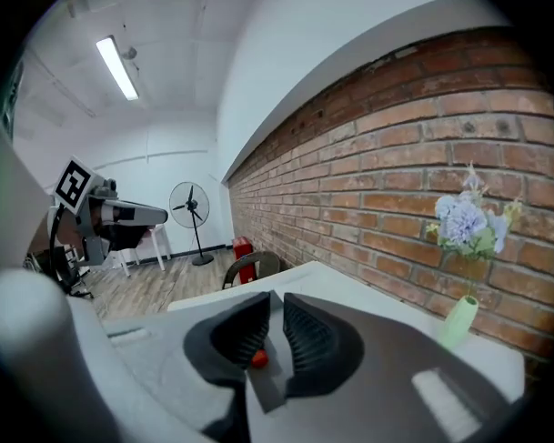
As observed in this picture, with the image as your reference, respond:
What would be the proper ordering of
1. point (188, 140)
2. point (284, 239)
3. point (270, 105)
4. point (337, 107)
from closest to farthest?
point (337, 107) → point (270, 105) → point (284, 239) → point (188, 140)

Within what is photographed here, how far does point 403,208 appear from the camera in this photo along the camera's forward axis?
10.79 inches

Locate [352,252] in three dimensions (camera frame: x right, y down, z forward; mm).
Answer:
(262, 107, 433)

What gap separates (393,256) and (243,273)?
4.963 ft

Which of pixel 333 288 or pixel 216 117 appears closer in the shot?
pixel 333 288

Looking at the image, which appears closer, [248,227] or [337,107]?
[337,107]

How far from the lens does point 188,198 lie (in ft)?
6.50

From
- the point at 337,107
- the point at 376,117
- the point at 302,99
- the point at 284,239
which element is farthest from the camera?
the point at 284,239

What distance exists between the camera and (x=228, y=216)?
2730mm

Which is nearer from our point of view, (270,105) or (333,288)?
(333,288)

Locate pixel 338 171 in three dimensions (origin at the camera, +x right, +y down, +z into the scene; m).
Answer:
(0.217, -0.176, 0.442)

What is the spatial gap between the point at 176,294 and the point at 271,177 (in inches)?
67.35

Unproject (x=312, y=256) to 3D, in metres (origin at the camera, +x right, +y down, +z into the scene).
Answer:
(0.170, 0.165, 0.631)

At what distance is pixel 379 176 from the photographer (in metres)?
0.32

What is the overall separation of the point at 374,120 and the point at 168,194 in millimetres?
3035

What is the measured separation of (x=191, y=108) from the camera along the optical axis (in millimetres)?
2108

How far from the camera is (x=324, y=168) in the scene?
0.50 meters

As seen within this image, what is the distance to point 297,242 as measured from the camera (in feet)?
2.40

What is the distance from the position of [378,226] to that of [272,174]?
717 millimetres

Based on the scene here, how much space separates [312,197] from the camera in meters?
0.59

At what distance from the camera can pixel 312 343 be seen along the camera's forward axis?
0.07m

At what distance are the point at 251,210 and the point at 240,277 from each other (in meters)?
0.81

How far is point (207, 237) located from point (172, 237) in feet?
2.35
